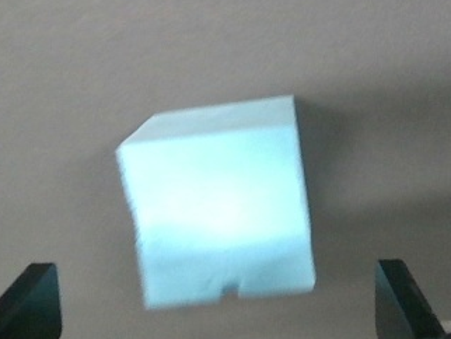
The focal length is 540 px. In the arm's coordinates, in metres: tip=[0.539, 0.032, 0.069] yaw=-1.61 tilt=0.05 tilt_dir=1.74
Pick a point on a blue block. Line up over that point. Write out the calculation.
Blue block: pixel (213, 182)
Spot straight below the gripper: (227, 262)
Error right in the picture ~ -0.004 m
Error up in the picture ~ 0.029 m
Picture right, in the arm's axes = (cos(yaw), sin(yaw)) = (cos(-1.61), sin(-1.61)) = (-0.039, -0.999)
Picture up, in the arm's axes = (-sin(yaw), cos(yaw)) = (0.999, -0.039)
Move = error right * picture right + error up * picture up = -0.004 * (-0.039, -0.999) + 0.029 * (0.999, -0.039) = (0.029, 0.003) m
Goal = tip + move = (0.539, 0.032) + (0.029, 0.003) = (0.568, 0.035) m
Length of the move = sqrt(0.029**2 + 0.003**2) = 0.029 m
Lined up already (within 0.02 m)? 0.029 >= 0.02, so no
